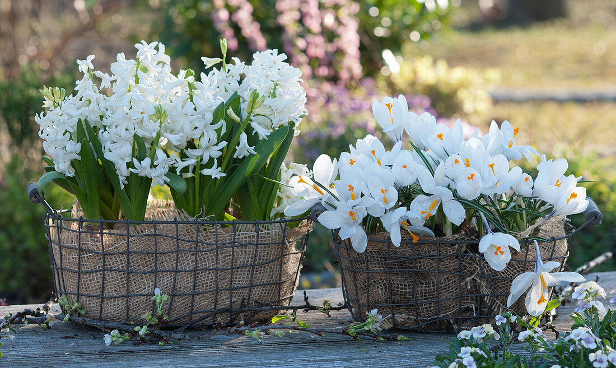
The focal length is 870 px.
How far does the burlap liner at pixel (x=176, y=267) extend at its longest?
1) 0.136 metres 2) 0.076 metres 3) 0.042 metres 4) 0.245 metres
4

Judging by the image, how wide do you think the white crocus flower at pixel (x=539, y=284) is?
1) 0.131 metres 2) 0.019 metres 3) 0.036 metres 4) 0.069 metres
4

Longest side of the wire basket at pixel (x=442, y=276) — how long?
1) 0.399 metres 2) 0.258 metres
2

